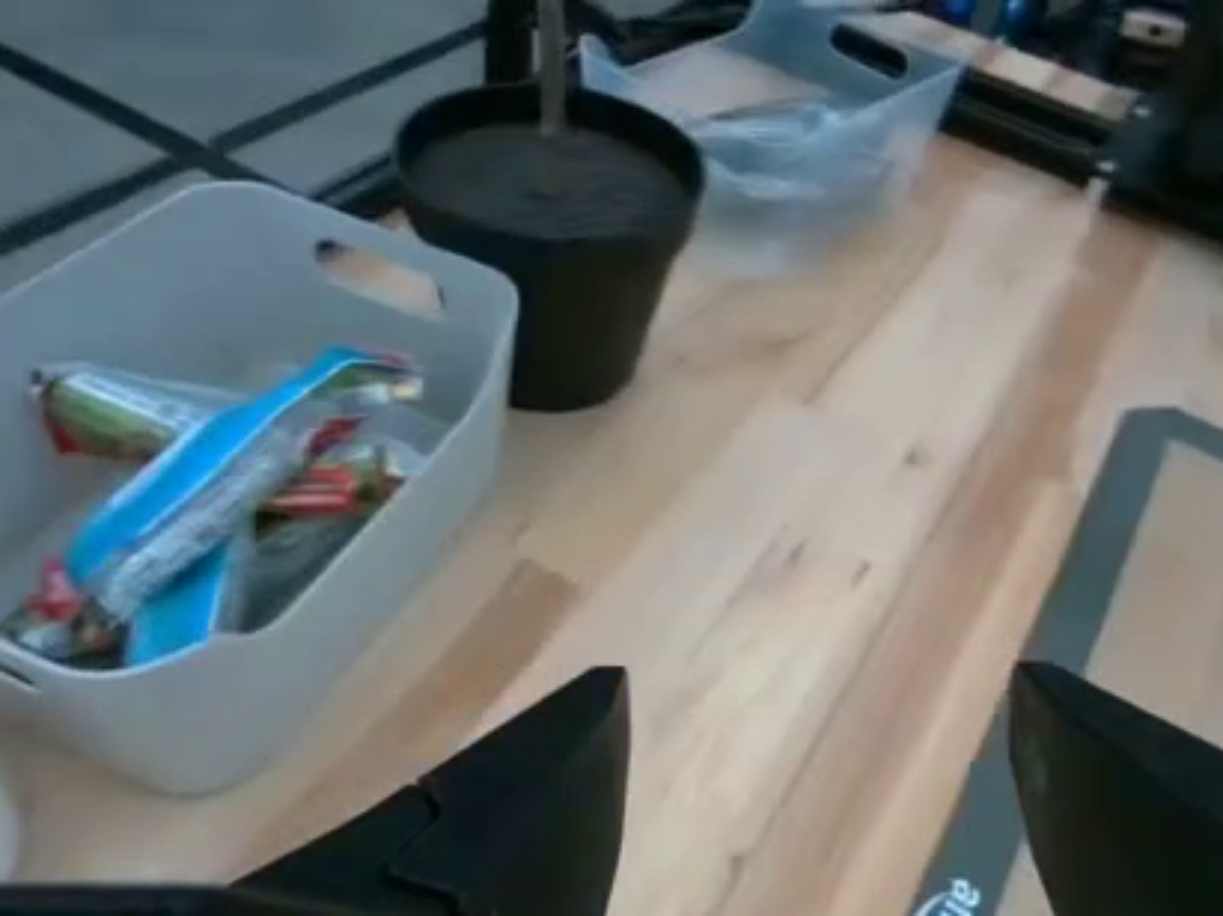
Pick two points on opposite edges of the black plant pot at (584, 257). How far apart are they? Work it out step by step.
Real size ≈ 12.7 cm
Edges: (499, 88), (641, 342)
Size in the image = √((641 − 499)² + (342 − 88)²) = 291 px
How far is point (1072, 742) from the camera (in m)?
0.089
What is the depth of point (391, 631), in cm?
34.2
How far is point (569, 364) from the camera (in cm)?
40.3
